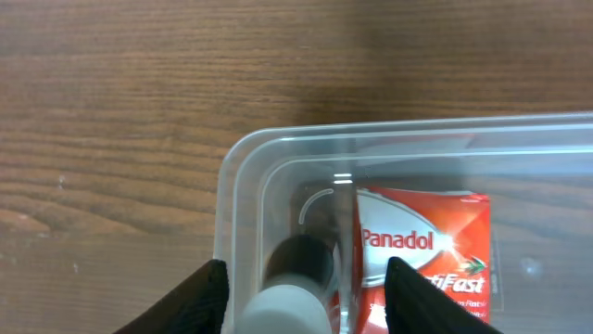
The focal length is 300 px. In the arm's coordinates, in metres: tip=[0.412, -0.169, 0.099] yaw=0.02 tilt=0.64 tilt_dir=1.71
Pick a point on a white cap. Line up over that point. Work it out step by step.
White cap: at (284, 310)
Going straight down, the gripper lands at: (311, 246)
Offset right in the picture ≈ -0.002 m
Offset up in the picture ≈ -0.009 m
Picture right, in the arm's axes = (cos(yaw), sin(yaw)) = (cos(0.02), sin(0.02)) = (1.000, 0.020)
Picture up, in the arm's axes = (-sin(yaw), cos(yaw)) = (-0.020, 1.000)
Move = offset right × picture right + offset up × picture up = -0.002 × (1.000, 0.020) + (-0.009) × (-0.020, 1.000) = (-0.002, -0.009) m
Target = tip + move = (0.412, -0.169) + (-0.002, -0.009) = (0.410, -0.178) m
Distance to move = √((-0.002)² + (-0.009)²) = 0.009 m
Lined up before moving (within 0.02 m)? 0.009 < 0.02, so yes
